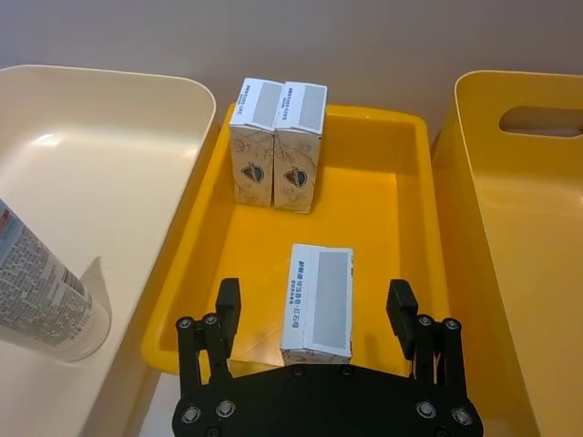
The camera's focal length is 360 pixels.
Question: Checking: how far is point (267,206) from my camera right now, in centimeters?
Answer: Close to 34.3 centimeters.

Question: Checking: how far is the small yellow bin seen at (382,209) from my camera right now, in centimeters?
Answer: Close to 35.0 centimeters.

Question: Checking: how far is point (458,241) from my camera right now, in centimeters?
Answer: Close to 23.5 centimeters.

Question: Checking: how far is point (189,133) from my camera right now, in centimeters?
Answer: Close to 38.7 centimeters.

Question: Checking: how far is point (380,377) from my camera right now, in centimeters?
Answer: Close to 12.0 centimeters.

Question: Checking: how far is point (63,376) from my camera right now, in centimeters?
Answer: Close to 26.2 centimeters.

